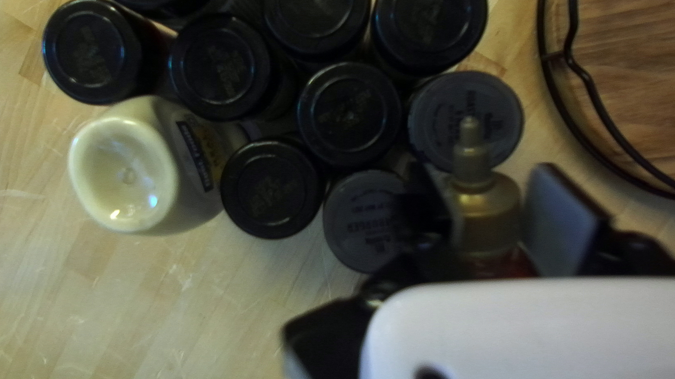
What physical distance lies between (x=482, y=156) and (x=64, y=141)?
277 millimetres

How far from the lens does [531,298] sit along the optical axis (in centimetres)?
9.0

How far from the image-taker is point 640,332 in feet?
0.259

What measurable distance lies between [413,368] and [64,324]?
12.68 inches

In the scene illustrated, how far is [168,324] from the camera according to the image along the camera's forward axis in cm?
30.2

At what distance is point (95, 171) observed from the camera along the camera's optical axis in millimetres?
146

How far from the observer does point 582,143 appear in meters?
0.259

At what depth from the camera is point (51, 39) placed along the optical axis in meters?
0.167

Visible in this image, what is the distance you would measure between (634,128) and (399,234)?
18.6cm

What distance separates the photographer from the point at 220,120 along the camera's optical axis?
0.174 meters

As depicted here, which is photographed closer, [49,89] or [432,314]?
[432,314]

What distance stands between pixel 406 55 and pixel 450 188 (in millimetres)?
55

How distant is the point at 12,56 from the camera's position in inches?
10.79

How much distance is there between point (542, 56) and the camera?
251 mm

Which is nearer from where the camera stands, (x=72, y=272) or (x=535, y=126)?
(x=535, y=126)

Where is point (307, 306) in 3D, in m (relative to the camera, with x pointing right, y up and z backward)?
(-0.021, -0.083, -0.297)

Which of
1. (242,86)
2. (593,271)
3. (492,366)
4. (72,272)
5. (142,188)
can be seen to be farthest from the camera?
(72,272)

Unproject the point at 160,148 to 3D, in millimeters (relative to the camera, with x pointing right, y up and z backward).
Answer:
(-63, 15, -146)

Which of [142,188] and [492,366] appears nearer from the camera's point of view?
[492,366]

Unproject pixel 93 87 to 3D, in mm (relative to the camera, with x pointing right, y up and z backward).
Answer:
(-102, 43, -170)

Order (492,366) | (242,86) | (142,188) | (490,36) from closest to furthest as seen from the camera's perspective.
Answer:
(492,366) < (142,188) < (242,86) < (490,36)

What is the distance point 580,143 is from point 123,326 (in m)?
0.333

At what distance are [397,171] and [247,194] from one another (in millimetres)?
64
